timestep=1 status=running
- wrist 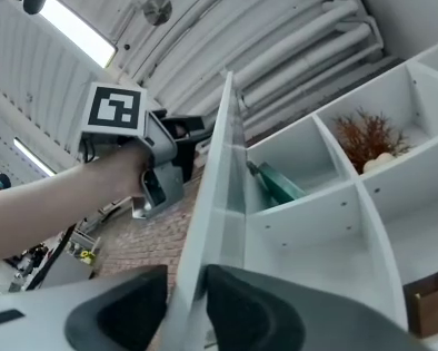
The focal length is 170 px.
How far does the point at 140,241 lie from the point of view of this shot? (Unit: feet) The camera is 4.7 ft from the point at 140,241.
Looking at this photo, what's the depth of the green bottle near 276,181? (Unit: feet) Depth: 1.7 ft.
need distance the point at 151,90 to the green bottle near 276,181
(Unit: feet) Straight line: 5.1 ft.
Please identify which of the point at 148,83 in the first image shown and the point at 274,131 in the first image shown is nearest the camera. The point at 274,131 in the first image shown is the nearer one.
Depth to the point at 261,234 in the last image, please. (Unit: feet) About 1.6 ft from the camera.
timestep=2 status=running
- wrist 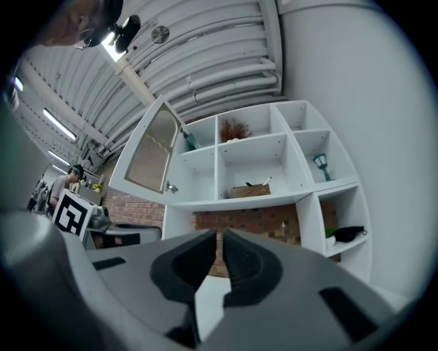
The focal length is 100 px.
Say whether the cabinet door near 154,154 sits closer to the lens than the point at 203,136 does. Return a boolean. True
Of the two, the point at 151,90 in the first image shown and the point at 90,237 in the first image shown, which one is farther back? Looks like the point at 90,237 in the first image shown.
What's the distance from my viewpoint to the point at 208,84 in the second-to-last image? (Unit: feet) Its depth is about 4.7 ft.
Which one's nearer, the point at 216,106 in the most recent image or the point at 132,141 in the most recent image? The nearer one is the point at 132,141 in the most recent image.
